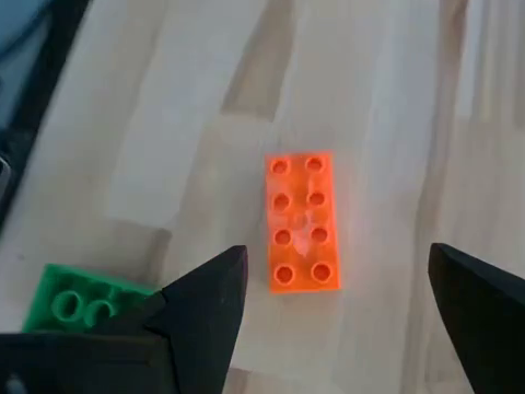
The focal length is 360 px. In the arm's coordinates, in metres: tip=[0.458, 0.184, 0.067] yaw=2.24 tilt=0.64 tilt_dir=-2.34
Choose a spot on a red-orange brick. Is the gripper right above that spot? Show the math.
Red-orange brick: pixel (302, 222)
Where the gripper would land: (343, 272)
Error right in the picture ≈ -0.018 m
Error up in the picture ≈ 0.021 m
Picture right, in the arm's axes = (cos(yaw), sin(yaw)) = (cos(2.24), sin(2.24)) = (-0.620, 0.784)
Picture up, in the arm's axes = (-sin(yaw), cos(yaw)) = (-0.784, -0.620)
Move = error right × picture right + error up × picture up = -0.018 × (-0.620, 0.784) + 0.021 × (-0.784, -0.620) = (-0.005, -0.027) m
Goal = tip + move = (0.458, 0.184) + (-0.005, -0.027) = (0.453, 0.157) m
Distance to move = √((-0.005)² + (-0.027)²) = 0.027 m
Lined up (within 0.02 m)? 0.027 ≥ 0.02, so no
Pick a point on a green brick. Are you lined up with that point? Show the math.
Green brick: pixel (78, 301)
Where the gripper would land: (343, 272)
Error right in the picture ≈ -0.119 m
Error up in the picture ≈ -0.015 m
Picture right, in the arm's axes = (cos(yaw), sin(yaw)) = (cos(2.24), sin(2.24)) = (-0.620, 0.784)
Picture up, in the arm's axes = (-sin(yaw), cos(yaw)) = (-0.784, -0.620)
Move = error right × picture right + error up × picture up = -0.119 × (-0.620, 0.784) + (-0.015) × (-0.784, -0.620) = (0.086, -0.084) m
Goal = tip + move = (0.458, 0.184) + (0.086, -0.084) = (0.544, 0.100) m
Distance to move = √(0.086² + (-0.084)²) = 0.120 m
Lined up (within 0.02 m)? 0.120 ≥ 0.02, so no
